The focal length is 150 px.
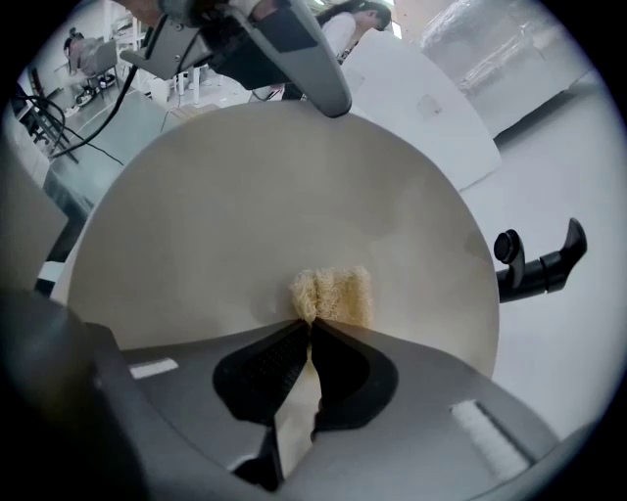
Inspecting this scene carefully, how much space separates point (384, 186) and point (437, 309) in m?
0.134

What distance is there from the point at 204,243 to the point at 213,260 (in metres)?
0.015

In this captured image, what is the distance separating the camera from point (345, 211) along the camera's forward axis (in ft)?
0.411

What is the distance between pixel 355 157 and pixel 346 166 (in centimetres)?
1.5

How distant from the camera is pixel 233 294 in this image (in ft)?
0.343

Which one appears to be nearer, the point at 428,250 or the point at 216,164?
the point at 216,164

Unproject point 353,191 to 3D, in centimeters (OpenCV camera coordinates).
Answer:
(3.6, -4.9, 12.3)

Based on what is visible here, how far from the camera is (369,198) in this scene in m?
0.125

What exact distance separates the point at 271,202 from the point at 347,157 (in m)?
0.078

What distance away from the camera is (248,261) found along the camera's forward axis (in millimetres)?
108

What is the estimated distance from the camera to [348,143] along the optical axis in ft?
0.386

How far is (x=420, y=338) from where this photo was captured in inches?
4.53

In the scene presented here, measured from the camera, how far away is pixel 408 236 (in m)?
0.131

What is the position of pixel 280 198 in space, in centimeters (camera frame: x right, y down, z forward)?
(-2.5, -3.9, 11.3)

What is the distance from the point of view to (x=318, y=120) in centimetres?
10.5

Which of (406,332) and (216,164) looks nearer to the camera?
(216,164)
